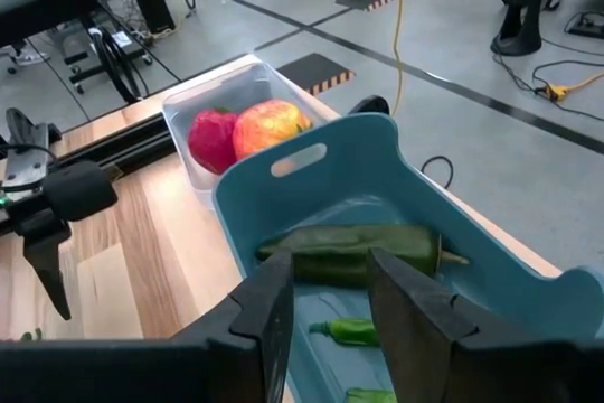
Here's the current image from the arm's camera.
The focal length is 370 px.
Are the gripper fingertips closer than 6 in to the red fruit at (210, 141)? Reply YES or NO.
NO.

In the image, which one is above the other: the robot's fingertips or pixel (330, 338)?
The robot's fingertips.

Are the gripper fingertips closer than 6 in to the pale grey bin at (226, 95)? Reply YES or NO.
NO.

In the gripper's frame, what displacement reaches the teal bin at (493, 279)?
Right by 4.3 in, down by 2.5 in and forward by 3.7 in.

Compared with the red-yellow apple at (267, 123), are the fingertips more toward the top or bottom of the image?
Bottom.

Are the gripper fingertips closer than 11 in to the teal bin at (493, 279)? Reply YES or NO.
YES.

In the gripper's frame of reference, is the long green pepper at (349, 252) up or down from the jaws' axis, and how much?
Down by 2.5 in.

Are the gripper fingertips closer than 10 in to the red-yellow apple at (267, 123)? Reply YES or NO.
YES.

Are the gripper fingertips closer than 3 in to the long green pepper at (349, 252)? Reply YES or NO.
NO.

